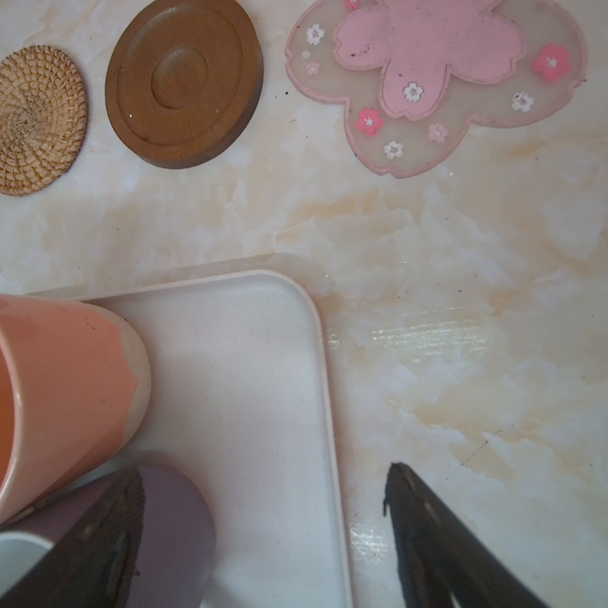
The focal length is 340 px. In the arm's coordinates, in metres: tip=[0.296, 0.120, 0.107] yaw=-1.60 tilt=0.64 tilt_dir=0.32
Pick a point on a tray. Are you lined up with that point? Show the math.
Tray: at (248, 368)
Spot straight below the gripper: (305, 421)
Error right in the image: about -0.033 m
Error up in the image: about 0.026 m
Image right, in the arm's axes = (cos(yaw), sin(yaw)) = (cos(-1.60), sin(-1.60)) = (-0.029, -1.000)
Image up, in the arm's axes = (-sin(yaw), cos(yaw)) = (1.000, -0.029)
Move = error right * image right + error up * image up = -0.033 * (-0.029, -1.000) + 0.026 * (1.000, -0.029) = (0.027, 0.032) m
Target = tip + move = (0.296, 0.120) + (0.027, 0.032) = (0.323, 0.152) m
Distance to move = sqrt(0.027^2 + 0.032^2) = 0.042 m
Lined up (within 0.02 m)? 0.042 >= 0.02, so no
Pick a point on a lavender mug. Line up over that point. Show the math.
Lavender mug: at (179, 522)
Spot straight below the gripper: (305, 421)
Error right in the image: about -0.057 m
Error up in the image: about -0.042 m
Image right, in the arm's axes = (cos(yaw), sin(yaw)) = (cos(-1.60), sin(-1.60)) = (-0.029, -1.000)
Image up, in the arm's axes = (-sin(yaw), cos(yaw)) = (1.000, -0.029)
Move = error right * image right + error up * image up = -0.057 * (-0.029, -1.000) + (-0.042) * (1.000, -0.029) = (-0.040, 0.058) m
Target = tip + move = (0.296, 0.120) + (-0.040, 0.058) = (0.256, 0.178) m
Distance to move = sqrt((-0.040)^2 + 0.058^2) = 0.070 m
Lined up before the move (within 0.02 m)? 0.070 >= 0.02, so no
